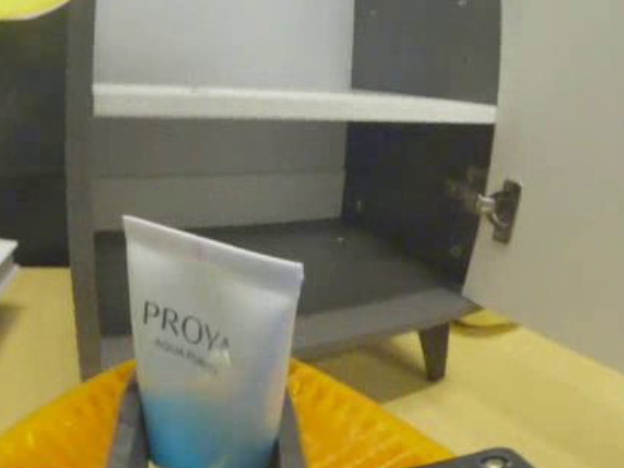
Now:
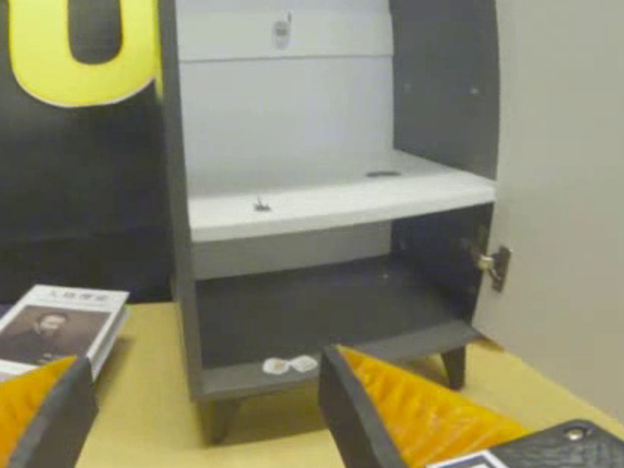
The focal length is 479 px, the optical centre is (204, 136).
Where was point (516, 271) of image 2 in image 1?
[526, 214]
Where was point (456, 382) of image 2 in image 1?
[427, 375]
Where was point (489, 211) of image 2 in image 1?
[488, 135]
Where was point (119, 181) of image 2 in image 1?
[19, 114]
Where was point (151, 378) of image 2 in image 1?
[39, 352]
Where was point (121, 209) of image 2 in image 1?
[17, 149]
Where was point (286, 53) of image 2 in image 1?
out of view
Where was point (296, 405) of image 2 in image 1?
hidden
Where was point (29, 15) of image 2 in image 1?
out of view
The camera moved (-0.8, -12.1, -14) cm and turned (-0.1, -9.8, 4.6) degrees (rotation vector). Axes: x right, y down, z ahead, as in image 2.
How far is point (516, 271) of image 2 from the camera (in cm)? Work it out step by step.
Match in image 1: (526, 214)
Lens distortion: too large to triangulate
Depth ≈ 43.2 cm
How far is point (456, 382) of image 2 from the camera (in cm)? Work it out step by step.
Match in image 1: (427, 375)
Lens distortion: too large to triangulate
Depth ≈ 51.4 cm
